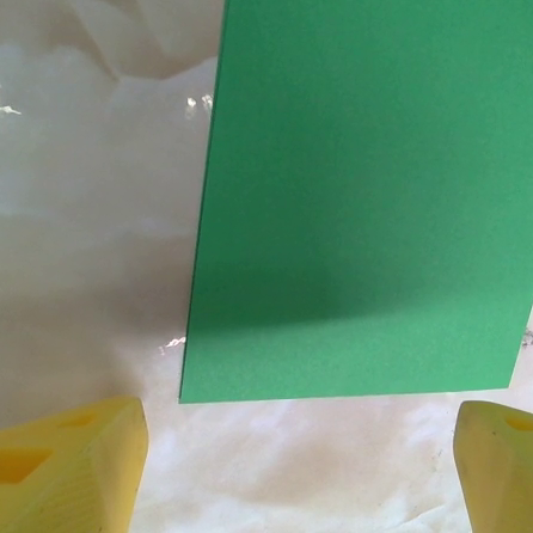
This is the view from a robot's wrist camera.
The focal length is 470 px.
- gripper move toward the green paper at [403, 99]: 22 millimeters to the right, 57 millimeters up, 37 millimeters forward
